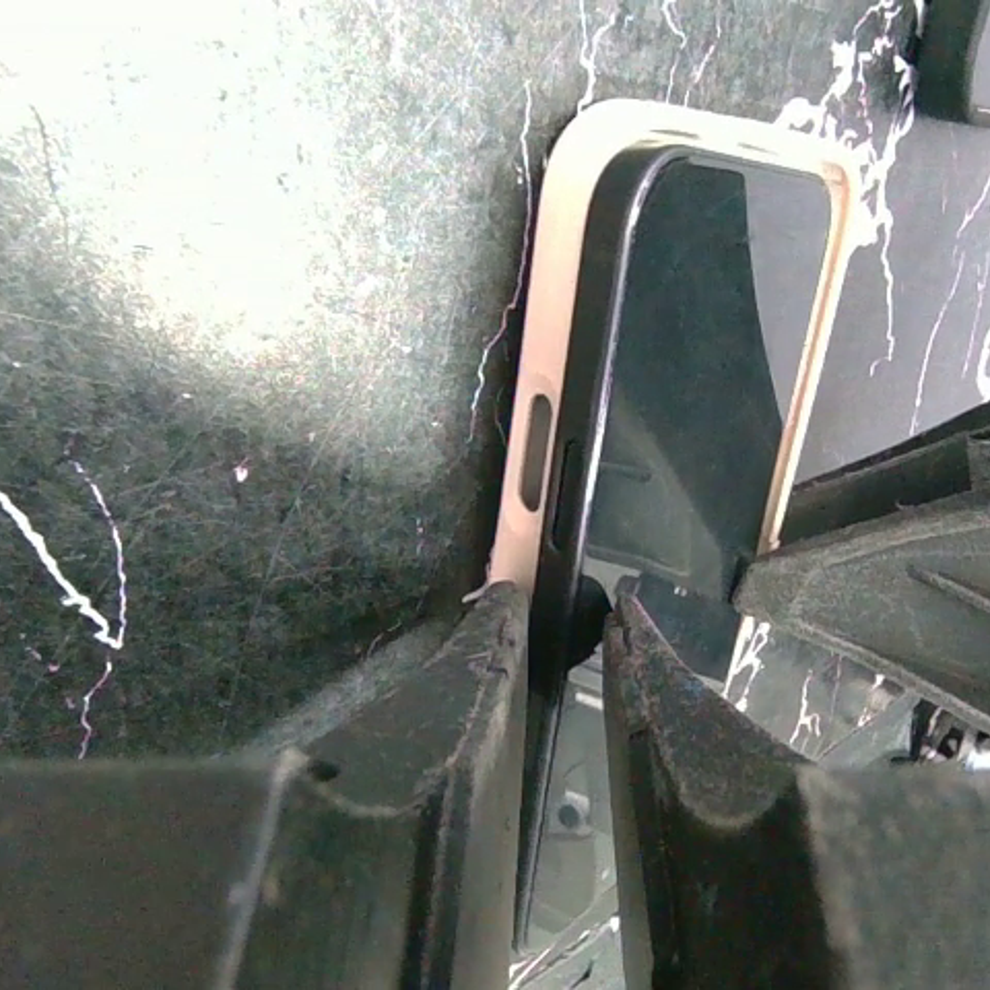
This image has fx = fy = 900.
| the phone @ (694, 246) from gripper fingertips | 62 mm |
